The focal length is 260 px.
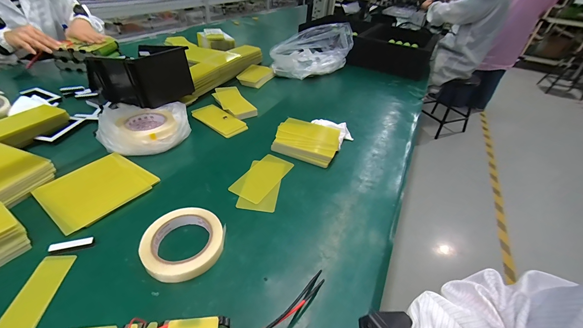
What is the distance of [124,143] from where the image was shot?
1.686 feet

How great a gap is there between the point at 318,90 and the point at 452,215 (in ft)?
3.660

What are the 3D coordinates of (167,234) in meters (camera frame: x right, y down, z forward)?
(-0.194, 0.110, 0.399)

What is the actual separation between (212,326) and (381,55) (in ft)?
3.432

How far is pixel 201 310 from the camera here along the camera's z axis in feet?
1.038

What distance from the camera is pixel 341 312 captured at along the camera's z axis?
32.5cm

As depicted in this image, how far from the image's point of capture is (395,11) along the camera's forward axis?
193.3 centimetres

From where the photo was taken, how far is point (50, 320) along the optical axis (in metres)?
0.299

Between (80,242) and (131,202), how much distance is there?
8.7 centimetres

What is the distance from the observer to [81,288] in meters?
0.326

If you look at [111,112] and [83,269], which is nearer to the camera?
[83,269]

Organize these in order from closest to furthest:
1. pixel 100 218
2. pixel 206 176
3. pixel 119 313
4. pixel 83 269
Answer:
pixel 119 313 → pixel 83 269 → pixel 100 218 → pixel 206 176

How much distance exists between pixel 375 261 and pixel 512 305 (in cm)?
15.6

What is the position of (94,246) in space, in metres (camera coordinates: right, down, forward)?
(-0.283, 0.118, 0.368)

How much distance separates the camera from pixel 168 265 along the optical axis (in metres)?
0.341

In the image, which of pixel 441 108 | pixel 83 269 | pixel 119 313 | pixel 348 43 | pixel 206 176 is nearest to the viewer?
pixel 119 313

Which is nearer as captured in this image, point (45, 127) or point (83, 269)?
point (83, 269)

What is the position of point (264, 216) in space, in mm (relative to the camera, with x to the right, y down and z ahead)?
(-46, 91, 440)

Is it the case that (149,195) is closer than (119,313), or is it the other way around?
(119,313)

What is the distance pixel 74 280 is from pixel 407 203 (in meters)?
1.523

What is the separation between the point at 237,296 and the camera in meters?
0.333

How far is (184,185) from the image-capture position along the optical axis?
481 millimetres

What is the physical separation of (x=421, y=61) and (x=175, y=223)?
1012mm
